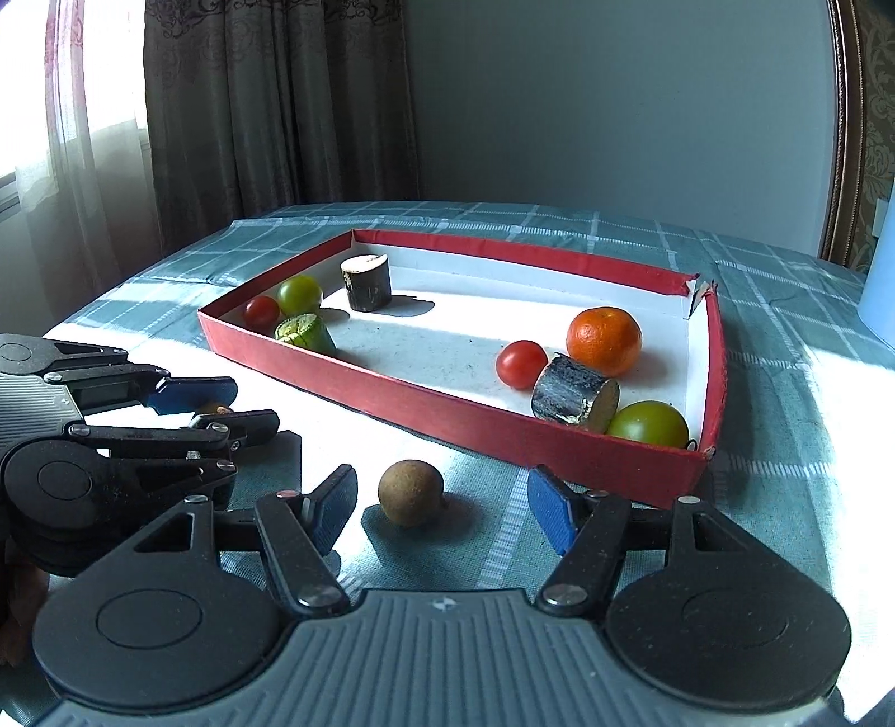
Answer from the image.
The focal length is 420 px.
Question: If you cropped inward from the left edge of this photo, which would be cut off first, the round brown fruit at pixel <411, 485> or the orange at pixel <604, 339>?
Answer: the round brown fruit

Question: Treated as a south-up map, would the orange at pixel <604, 339> lie to the south of the round brown fruit at pixel <411, 485>?
Answer: yes

Question: Suppose the photo fades out column by column, beginning on the left. Is the red box at pixel <654, 475> gone before the middle of the picture?
Answer: no

